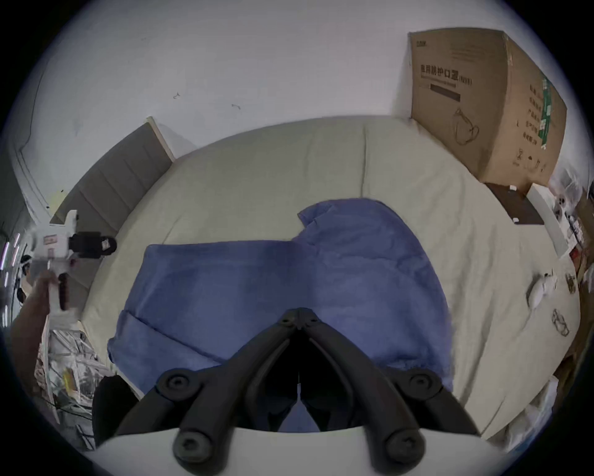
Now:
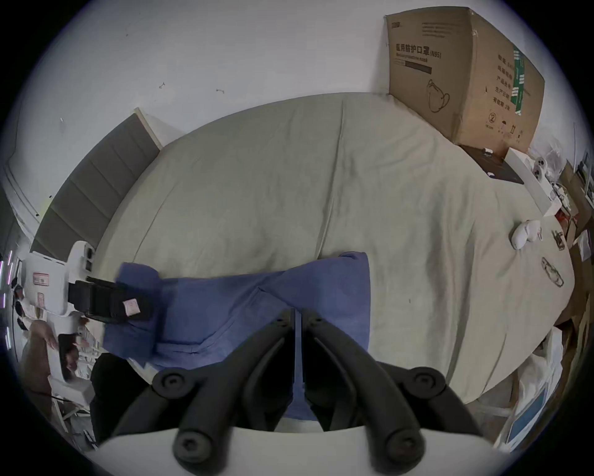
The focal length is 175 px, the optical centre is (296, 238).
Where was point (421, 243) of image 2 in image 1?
[442, 319]
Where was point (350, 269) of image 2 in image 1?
hidden
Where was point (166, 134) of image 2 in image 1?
[179, 146]
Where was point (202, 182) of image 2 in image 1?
[210, 215]
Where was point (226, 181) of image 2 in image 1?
[236, 220]
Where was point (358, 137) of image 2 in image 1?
[383, 176]
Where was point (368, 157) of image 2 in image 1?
[394, 206]
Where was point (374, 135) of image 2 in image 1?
[401, 174]
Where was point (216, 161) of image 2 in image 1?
[227, 190]
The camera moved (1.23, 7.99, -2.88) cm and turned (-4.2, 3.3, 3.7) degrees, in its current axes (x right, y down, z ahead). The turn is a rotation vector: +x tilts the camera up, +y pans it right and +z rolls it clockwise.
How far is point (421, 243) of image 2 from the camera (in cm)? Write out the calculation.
Match in image 1: (442, 319)
Lens distortion: too large to triangulate
Depth: about 22.1 cm
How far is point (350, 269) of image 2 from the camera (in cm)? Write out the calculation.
Match in image 1: hidden, so can't triangulate
Depth: about 19.4 cm
